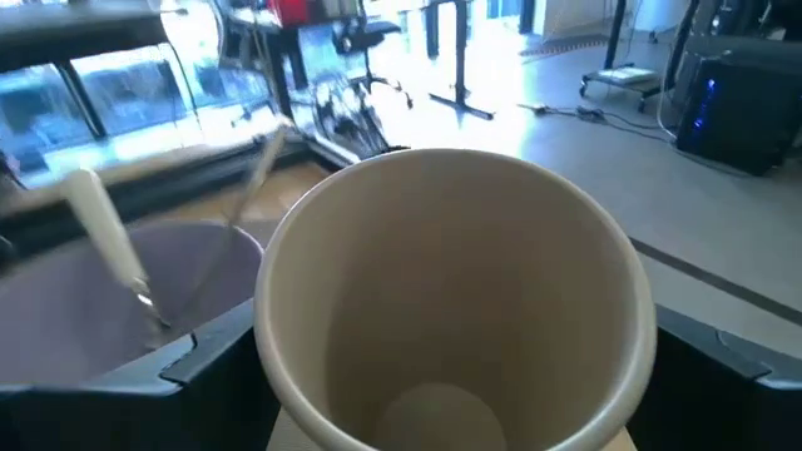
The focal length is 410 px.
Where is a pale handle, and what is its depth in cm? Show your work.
Position in the image: (82, 186)
Edges: (72, 171), (140, 284)
Size in pixels = √((140 - 72)² + (284 - 171)²) = 132 px
Real size ≈ 8.2 cm
Distance = focal length × real size / size in pixels = 410 × 8.2 / 132 = 25.5 cm
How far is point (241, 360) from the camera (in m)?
0.073
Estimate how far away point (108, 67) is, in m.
2.417
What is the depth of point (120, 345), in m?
0.244
